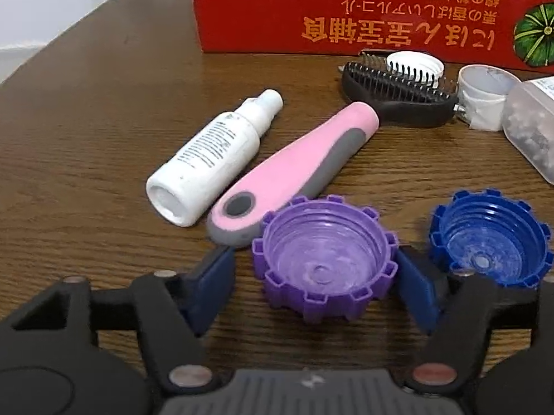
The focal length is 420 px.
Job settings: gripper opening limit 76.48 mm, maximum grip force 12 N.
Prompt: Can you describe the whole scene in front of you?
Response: My gripper is reaching over a dark wooden table, with a purple scalloped plastic cap between its fingers and a similar blue cap to the right. Behind them lie a pink and grey handle and a small white bottle. Further back are a black brush-like item with bristles, some small white containers, a clear plastic container and a red box with printed writing.

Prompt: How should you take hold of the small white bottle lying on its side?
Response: Gently, around the middle of its body.

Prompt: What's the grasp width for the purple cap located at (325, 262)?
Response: Roughly 5.0 centimetres.

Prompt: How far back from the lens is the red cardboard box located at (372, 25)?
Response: 30.5 centimetres from the camera.

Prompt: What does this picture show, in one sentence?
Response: It shows a robot gripper over a wooden table scattered with plastic caps, a white bottle, a pink and grey handle and other small items, with a red printed box at the back.

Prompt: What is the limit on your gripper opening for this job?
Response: The gripper opening limit is 76.48 mm.

